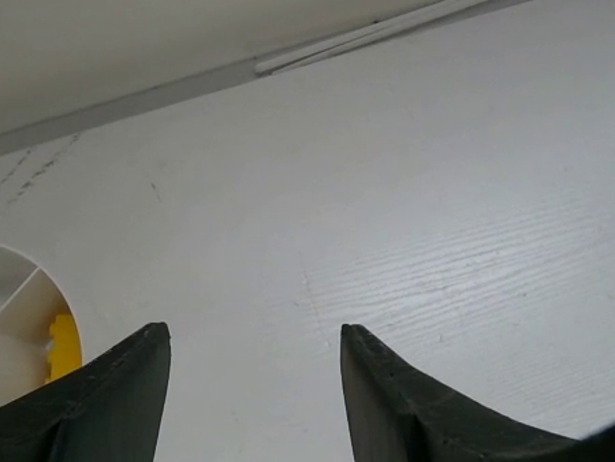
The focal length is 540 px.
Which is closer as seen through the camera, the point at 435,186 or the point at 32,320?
the point at 32,320

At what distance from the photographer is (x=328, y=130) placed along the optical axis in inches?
16.06

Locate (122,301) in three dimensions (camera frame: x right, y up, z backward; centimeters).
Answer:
(-12.8, -4.8, -35.9)

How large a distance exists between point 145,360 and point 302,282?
9.77 inches

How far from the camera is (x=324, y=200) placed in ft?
1.271

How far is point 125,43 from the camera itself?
404 mm

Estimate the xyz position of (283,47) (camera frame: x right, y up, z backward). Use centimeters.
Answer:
(-2.0, 15.0, -45.2)

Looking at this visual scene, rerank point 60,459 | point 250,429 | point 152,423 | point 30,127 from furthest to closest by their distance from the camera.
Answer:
1. point 30,127
2. point 250,429
3. point 152,423
4. point 60,459

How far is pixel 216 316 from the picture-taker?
35.6 cm

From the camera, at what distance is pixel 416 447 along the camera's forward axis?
2.76 inches

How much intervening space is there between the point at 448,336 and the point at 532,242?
3.54 inches

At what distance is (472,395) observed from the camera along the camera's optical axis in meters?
0.340

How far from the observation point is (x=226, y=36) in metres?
0.436

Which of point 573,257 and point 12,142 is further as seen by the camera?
point 12,142

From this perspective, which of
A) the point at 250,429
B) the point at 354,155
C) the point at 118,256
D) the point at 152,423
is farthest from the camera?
the point at 354,155

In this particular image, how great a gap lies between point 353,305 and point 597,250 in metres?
0.172

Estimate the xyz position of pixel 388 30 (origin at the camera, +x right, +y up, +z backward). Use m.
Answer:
(0.064, 0.160, -0.448)

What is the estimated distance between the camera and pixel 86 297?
0.359 m

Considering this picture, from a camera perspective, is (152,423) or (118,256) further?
(118,256)

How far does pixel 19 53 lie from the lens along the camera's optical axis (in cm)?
37.4

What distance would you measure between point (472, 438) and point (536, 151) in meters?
0.372

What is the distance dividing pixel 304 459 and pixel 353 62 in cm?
29.5

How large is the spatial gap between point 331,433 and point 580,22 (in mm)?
368
